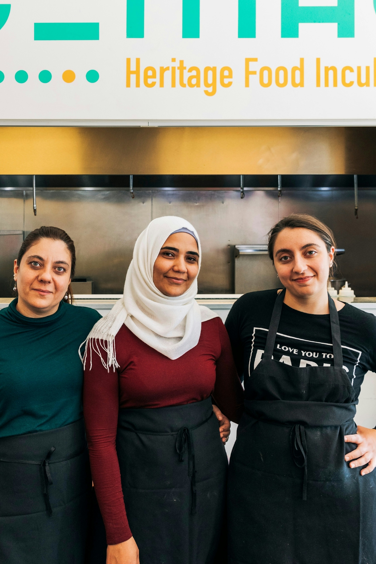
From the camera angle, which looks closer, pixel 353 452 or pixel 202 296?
pixel 353 452

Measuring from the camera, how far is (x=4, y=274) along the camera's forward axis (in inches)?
168

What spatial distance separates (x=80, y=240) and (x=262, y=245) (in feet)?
5.71

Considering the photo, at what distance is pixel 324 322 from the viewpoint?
1.36 metres

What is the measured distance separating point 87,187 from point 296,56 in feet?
9.10

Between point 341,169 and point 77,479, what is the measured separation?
3.24 metres

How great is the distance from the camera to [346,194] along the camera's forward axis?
4557 millimetres

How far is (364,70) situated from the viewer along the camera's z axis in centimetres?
196

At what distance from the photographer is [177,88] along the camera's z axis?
1.95 meters

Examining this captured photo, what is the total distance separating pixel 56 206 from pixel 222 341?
11.4 feet

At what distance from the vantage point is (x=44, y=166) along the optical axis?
376cm

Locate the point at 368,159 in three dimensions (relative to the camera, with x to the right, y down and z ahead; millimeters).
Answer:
(1475, -1004, 3780)

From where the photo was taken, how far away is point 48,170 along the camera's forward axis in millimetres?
3757

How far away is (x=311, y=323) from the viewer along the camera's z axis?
1360 mm

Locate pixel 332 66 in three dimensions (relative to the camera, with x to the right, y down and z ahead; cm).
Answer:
(62, -92, 195)

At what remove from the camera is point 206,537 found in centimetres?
137

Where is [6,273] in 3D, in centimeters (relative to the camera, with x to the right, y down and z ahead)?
(-167, -8, 429)

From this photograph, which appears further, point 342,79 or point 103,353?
point 342,79

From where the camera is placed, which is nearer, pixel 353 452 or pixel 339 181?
pixel 353 452

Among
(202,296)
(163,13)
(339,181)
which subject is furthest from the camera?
(339,181)

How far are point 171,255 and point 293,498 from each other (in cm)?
74

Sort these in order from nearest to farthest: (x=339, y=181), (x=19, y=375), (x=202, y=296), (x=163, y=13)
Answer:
(x=19, y=375)
(x=163, y=13)
(x=202, y=296)
(x=339, y=181)

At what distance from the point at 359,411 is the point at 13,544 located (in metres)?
1.80
